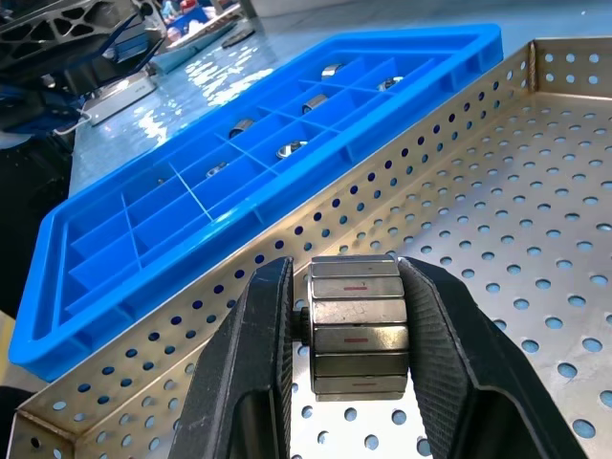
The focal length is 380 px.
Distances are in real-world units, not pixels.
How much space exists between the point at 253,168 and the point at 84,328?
0.184 metres

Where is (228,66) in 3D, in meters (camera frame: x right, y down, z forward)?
(-0.172, -0.374, 0.855)

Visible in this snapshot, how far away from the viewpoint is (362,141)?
240mm

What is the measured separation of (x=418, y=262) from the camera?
0.298 ft

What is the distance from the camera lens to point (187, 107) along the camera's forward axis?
73.3 cm

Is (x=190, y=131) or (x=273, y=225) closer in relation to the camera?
(x=273, y=225)

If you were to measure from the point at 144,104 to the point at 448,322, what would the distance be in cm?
104.1

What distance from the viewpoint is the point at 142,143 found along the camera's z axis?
26.26 inches

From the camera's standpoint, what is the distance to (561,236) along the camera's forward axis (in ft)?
0.621

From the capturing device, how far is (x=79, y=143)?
924mm

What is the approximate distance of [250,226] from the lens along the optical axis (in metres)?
0.224

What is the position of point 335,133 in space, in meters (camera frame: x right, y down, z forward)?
(0.024, -0.075, 0.292)

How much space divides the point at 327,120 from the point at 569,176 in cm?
19.7

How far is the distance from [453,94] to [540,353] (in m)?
0.181

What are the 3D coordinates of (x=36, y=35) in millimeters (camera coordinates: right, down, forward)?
(-117, -85, 163)

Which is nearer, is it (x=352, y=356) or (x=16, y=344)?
(x=352, y=356)

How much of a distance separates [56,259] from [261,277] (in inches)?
11.63

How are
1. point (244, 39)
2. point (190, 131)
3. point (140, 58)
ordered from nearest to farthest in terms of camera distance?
1. point (140, 58)
2. point (190, 131)
3. point (244, 39)

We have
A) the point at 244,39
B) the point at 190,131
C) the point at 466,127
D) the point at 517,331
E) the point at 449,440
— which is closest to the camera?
the point at 449,440

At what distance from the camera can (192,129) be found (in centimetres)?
40.0

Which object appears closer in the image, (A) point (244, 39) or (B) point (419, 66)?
(B) point (419, 66)

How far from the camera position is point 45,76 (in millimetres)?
179

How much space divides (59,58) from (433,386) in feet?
0.651
